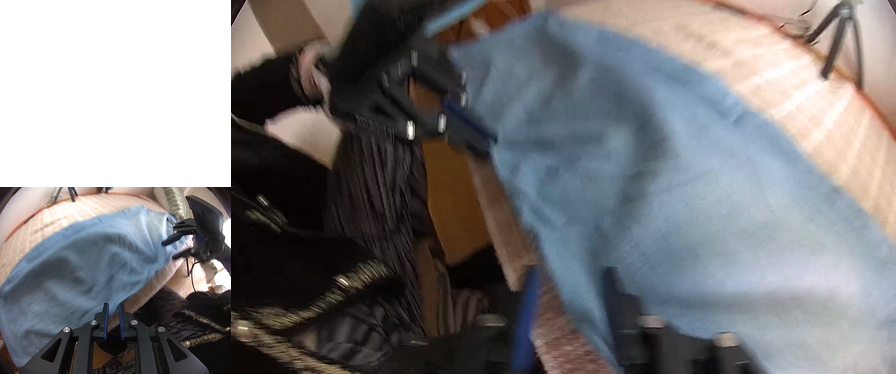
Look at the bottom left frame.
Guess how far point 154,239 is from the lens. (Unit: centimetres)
Roughly 20.5 cm.
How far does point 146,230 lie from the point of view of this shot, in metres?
Roughly 0.207 m.
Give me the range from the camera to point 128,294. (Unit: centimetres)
Roughly 14.0 cm.
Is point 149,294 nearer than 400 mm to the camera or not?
Yes.
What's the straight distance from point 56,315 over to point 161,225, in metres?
Roughly 0.386 m.
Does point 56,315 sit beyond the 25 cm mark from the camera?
No.
